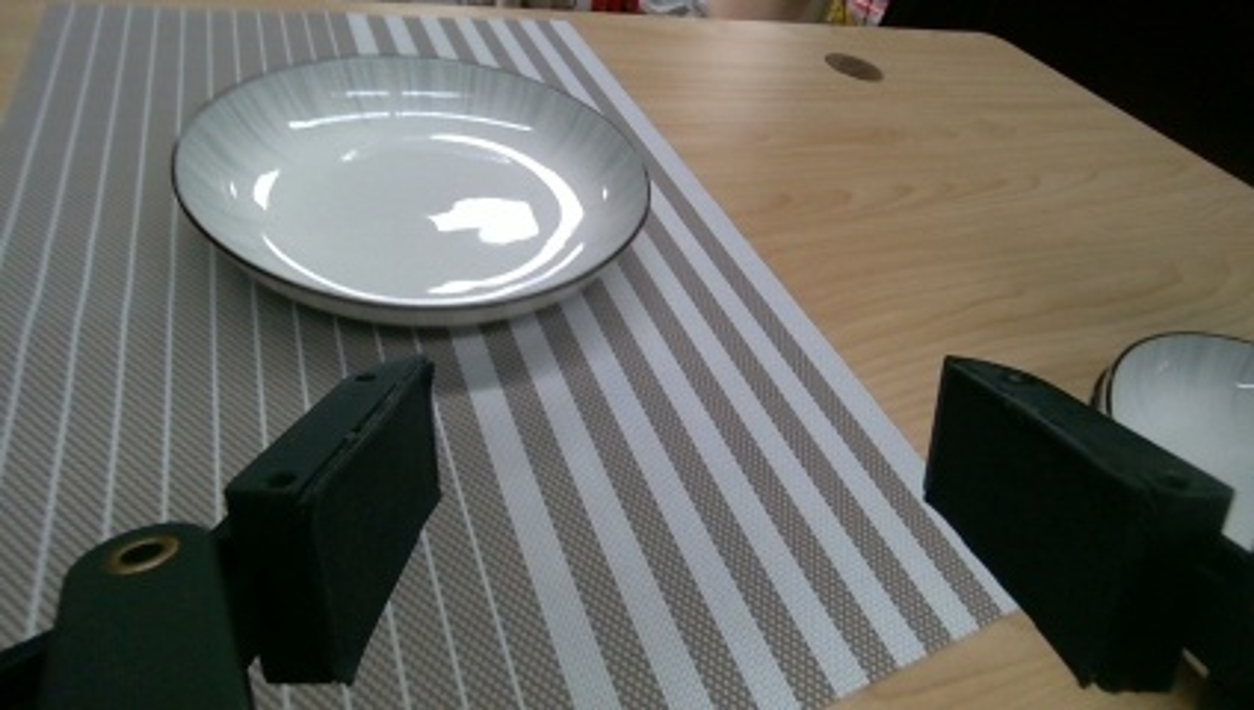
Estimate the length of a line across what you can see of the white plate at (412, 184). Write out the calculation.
True span ≈ 17.0 cm
Edge pixels: (175, 190), (646, 190)
Span in pixels = 646 − 175 = 471 px
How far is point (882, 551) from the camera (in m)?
0.207
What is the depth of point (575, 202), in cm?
30.0
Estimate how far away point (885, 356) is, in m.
0.275
